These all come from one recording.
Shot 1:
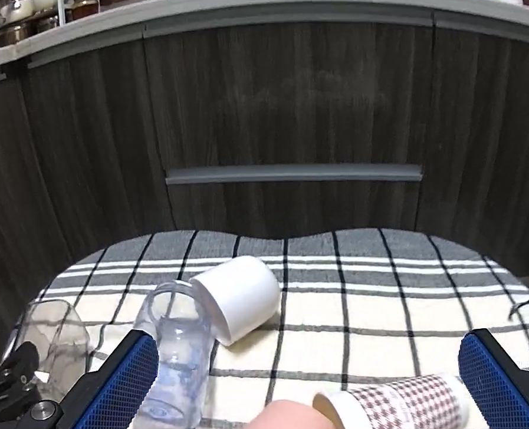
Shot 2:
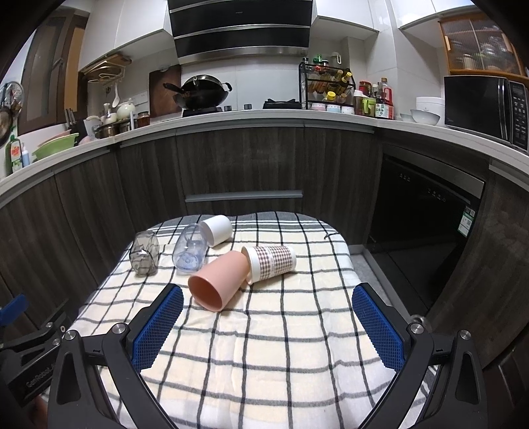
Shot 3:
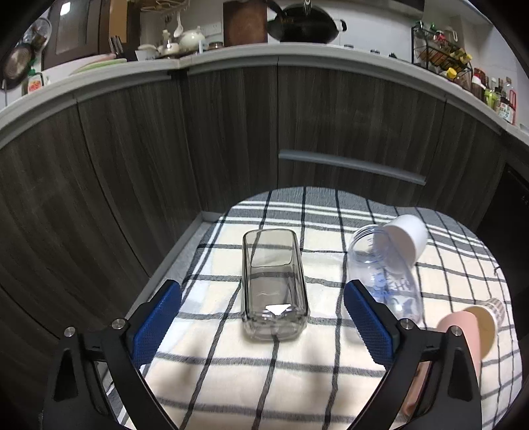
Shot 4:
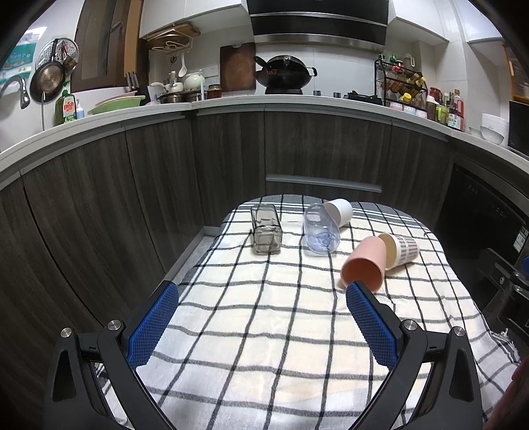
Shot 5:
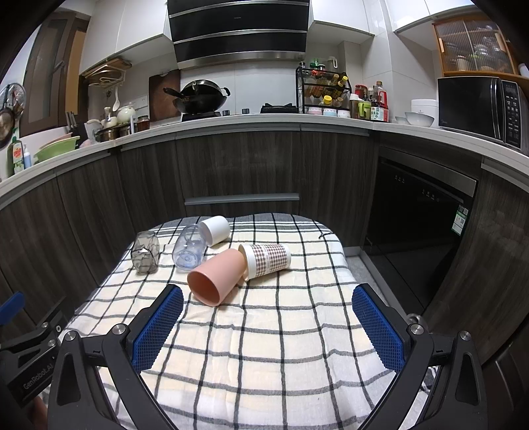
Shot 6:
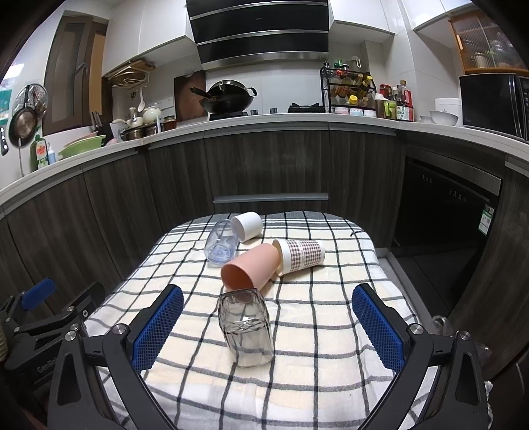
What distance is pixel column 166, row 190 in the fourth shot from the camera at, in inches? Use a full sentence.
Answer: In camera coordinates, pixel column 166, row 190 in the fourth shot has a depth of 31.9 in.
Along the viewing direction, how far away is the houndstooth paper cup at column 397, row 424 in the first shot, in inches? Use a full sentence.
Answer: Measured from the camera, the houndstooth paper cup at column 397, row 424 in the first shot is 6.8 in away.
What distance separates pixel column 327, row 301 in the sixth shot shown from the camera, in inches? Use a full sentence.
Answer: Looking through the camera, pixel column 327, row 301 in the sixth shot shown is about 12.7 in away.
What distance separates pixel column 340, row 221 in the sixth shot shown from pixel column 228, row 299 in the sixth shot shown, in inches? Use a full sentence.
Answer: The direct distance between pixel column 340, row 221 in the sixth shot shown and pixel column 228, row 299 in the sixth shot shown works out to 18.0 in.
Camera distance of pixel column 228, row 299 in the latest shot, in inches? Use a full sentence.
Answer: Relative to the camera, pixel column 228, row 299 in the latest shot sits at a depth of 8.9 in.
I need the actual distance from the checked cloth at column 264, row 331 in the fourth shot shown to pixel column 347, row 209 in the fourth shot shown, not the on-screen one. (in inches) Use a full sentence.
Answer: The 3D distance between the checked cloth at column 264, row 331 in the fourth shot shown and pixel column 347, row 209 in the fourth shot shown comes to 13.2 in.
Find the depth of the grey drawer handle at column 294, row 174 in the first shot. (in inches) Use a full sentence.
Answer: Measured from the camera, the grey drawer handle at column 294, row 174 in the first shot is 30.9 in away.
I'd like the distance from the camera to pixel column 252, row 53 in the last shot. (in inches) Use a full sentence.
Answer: The camera sees pixel column 252, row 53 in the last shot at a depth of 38.7 in.
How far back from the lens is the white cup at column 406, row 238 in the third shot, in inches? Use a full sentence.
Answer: Relative to the camera, the white cup at column 406, row 238 in the third shot sits at a depth of 7.6 in.
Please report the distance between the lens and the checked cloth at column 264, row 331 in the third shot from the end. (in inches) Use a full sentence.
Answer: Seen from the camera, the checked cloth at column 264, row 331 in the third shot from the end lies at a depth of 10.0 in.
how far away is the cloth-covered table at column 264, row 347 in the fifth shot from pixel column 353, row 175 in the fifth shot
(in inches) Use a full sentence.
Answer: The vector from pixel column 353, row 175 in the fifth shot to the cloth-covered table at column 264, row 347 in the fifth shot has a length of 36.6 in.
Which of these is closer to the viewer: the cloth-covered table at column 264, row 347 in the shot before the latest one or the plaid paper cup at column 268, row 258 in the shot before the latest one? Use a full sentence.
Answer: Measured from the camera, the closer of the cloth-covered table at column 264, row 347 in the shot before the latest one and the plaid paper cup at column 268, row 258 in the shot before the latest one is the cloth-covered table.
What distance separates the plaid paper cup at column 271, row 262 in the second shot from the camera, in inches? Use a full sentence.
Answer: From where the picture was taken, the plaid paper cup at column 271, row 262 in the second shot is about 14.2 in away.
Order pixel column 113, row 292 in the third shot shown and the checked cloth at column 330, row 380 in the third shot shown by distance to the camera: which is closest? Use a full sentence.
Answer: Of the checked cloth at column 330, row 380 in the third shot shown and pixel column 113, row 292 in the third shot shown, the one nearer the lens is the checked cloth at column 330, row 380 in the third shot shown.
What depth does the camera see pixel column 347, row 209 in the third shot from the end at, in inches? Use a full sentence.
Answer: Judging by eye, pixel column 347, row 209 in the third shot from the end is 17.8 in from the camera.
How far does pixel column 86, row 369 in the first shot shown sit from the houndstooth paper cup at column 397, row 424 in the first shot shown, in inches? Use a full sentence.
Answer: The straight-line distance between the houndstooth paper cup at column 397, row 424 in the first shot shown and pixel column 86, row 369 in the first shot shown is 11.0 in.
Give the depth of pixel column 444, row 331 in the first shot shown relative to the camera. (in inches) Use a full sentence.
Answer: The camera sees pixel column 444, row 331 in the first shot shown at a depth of 11.7 in.
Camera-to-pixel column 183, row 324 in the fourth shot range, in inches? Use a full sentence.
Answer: Relative to the camera, pixel column 183, row 324 in the fourth shot sits at a depth of 9.8 in.
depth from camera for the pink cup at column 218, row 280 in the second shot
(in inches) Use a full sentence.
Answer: The z-distance from the camera to the pink cup at column 218, row 280 in the second shot is 11.7 in.
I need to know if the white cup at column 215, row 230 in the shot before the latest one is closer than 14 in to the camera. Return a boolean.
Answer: false
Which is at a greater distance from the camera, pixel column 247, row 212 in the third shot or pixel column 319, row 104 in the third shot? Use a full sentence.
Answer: Ranking pixel column 247, row 212 in the third shot and pixel column 319, row 104 in the third shot by depth, the farther comes out as pixel column 319, row 104 in the third shot.
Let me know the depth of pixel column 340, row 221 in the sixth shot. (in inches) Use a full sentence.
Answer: The depth of pixel column 340, row 221 in the sixth shot is 23.1 in.
